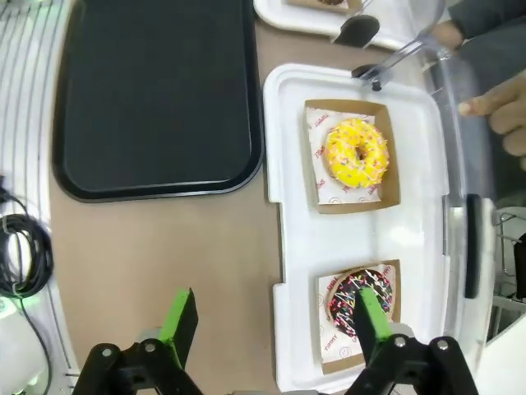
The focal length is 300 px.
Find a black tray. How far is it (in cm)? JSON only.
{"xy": [158, 109], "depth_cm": 33.9}
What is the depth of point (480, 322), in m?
0.224
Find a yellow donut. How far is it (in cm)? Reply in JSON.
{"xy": [357, 155], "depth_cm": 35.7}
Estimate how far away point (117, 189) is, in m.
0.325
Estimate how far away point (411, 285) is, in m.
0.412
